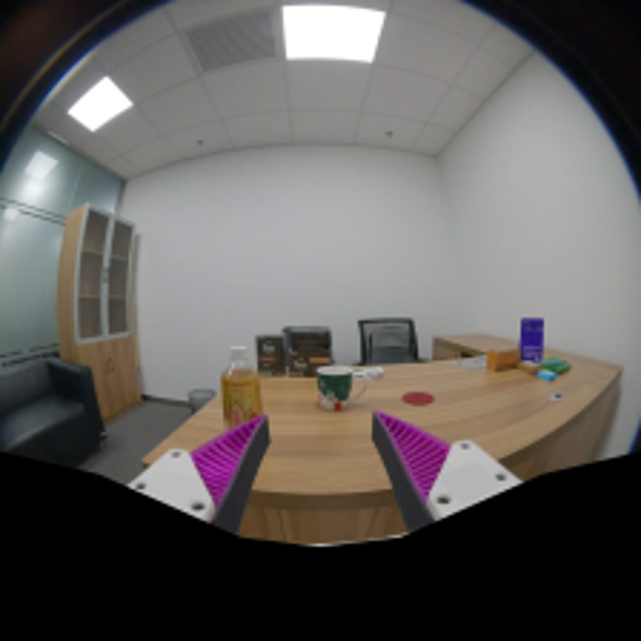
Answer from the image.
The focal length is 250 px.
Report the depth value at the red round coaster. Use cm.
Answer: 60.0
